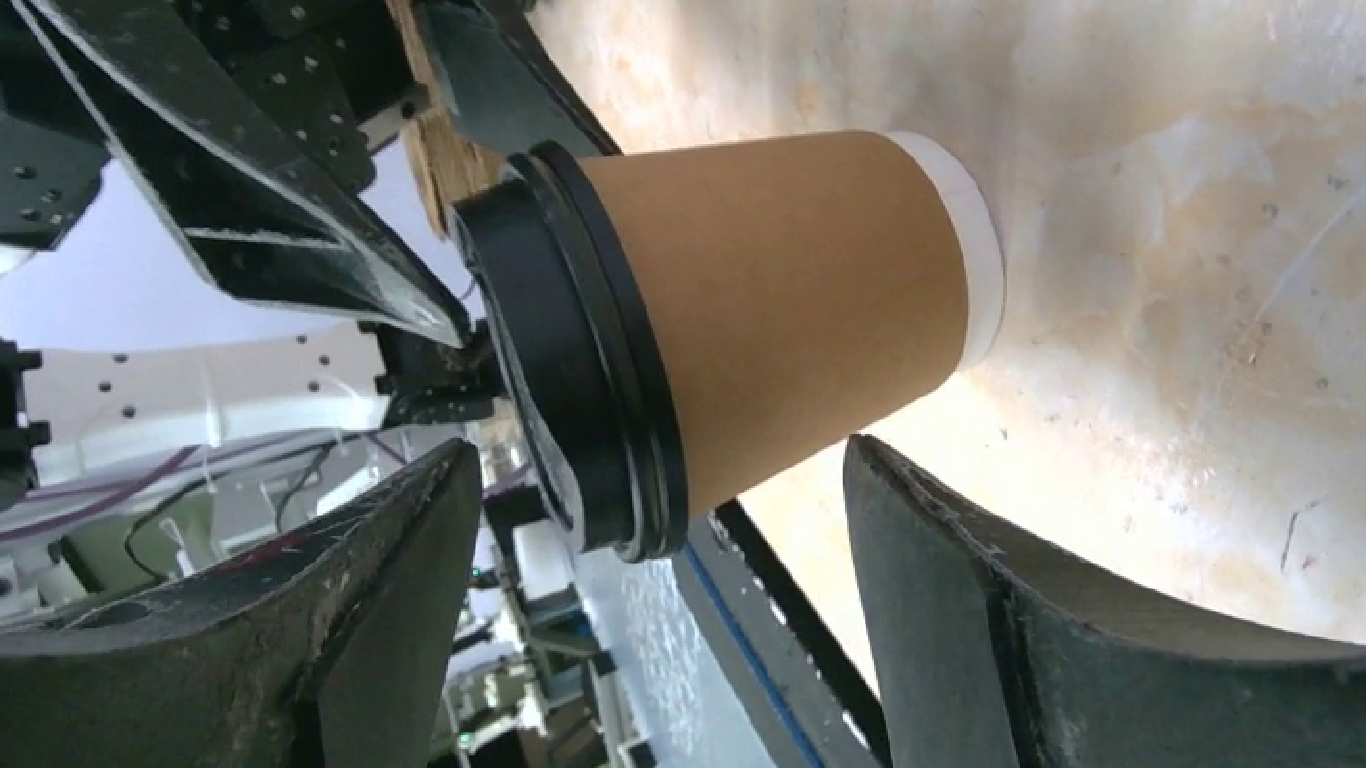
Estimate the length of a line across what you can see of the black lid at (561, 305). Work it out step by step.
Real size ≈ 7.7 cm
Edges: (511, 157), (646, 557)
Apparent size = √((646 - 511)² + (557 - 157)²) = 422 px
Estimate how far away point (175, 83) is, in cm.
17.9
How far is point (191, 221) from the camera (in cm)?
20.9
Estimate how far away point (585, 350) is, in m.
0.136
